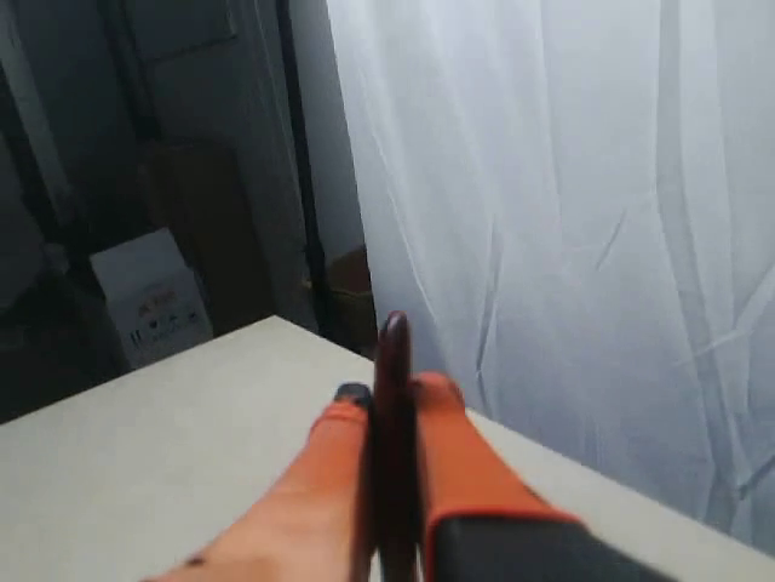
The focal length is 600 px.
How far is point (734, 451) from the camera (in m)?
0.492
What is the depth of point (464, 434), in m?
0.094
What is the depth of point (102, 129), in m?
2.163
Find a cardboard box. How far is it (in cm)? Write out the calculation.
Position in the image: (158, 318)
Opposite edges: (106, 314), (197, 281)
Apparent size = sqrt((197 - 106)**2 + (314 - 281)**2) = 97 px
Actual size ~ 22.3 cm
Depth = focal length * actual size / apparent size = 600 * 22.3 / 97 = 137.9 cm
